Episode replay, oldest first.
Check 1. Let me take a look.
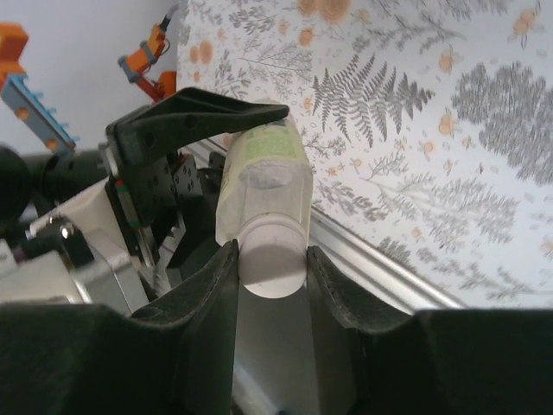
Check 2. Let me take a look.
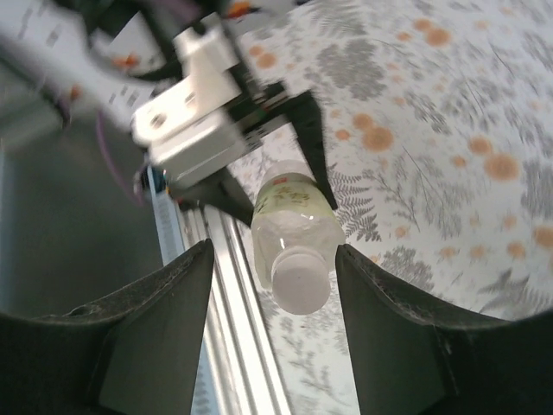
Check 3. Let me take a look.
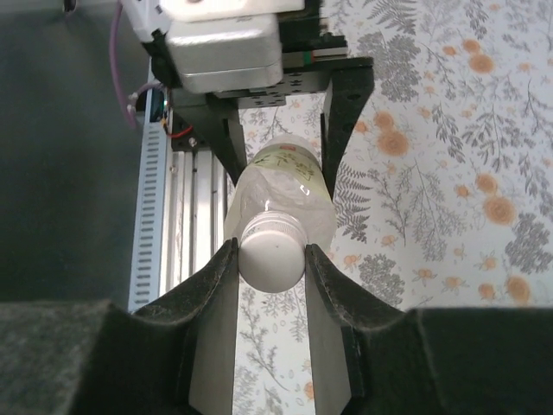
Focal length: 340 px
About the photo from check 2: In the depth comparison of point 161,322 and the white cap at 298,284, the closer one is point 161,322.
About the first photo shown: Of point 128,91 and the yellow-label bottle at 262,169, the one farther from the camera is point 128,91.
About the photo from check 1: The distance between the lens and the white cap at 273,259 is 14.0 centimetres.
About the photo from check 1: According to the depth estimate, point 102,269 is 14.4 centimetres from the camera.
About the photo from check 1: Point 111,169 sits 18.3 centimetres from the camera.
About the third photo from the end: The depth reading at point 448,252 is 35.8 centimetres.
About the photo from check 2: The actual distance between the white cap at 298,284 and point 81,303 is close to 52.5 centimetres.
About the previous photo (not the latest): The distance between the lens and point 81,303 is 55.6 centimetres.
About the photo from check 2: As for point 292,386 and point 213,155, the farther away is point 292,386.
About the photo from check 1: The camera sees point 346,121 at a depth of 41.4 centimetres.
